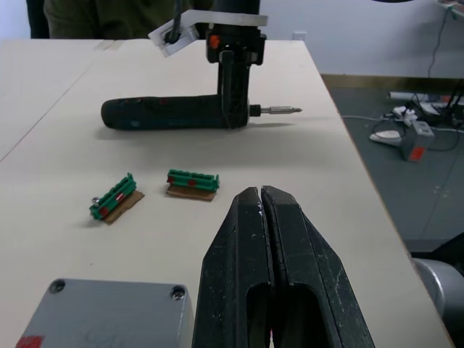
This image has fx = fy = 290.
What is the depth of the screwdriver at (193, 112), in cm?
34.8
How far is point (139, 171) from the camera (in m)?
0.297
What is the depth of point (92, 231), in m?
0.240
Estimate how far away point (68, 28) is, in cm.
80.0
